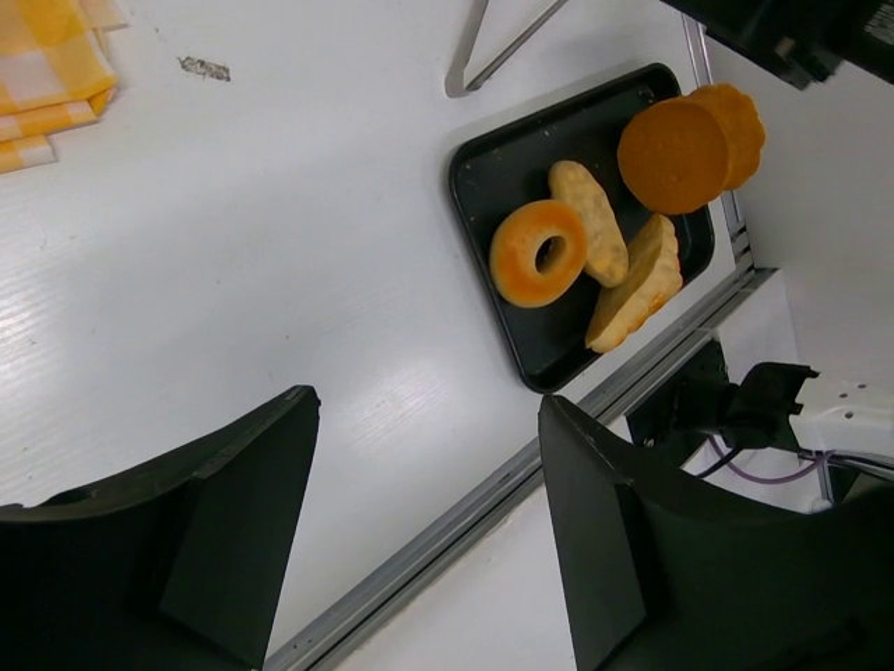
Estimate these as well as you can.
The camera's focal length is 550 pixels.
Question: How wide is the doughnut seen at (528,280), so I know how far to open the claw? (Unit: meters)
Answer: ~0.089 m

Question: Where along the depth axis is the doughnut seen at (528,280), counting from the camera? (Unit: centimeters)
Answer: ~47.1 cm

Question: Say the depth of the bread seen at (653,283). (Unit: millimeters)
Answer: ~518 mm

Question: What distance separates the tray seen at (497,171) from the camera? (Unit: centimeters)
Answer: ~49.3 cm

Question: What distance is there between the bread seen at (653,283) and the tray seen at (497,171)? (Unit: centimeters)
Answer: ~18.0 cm

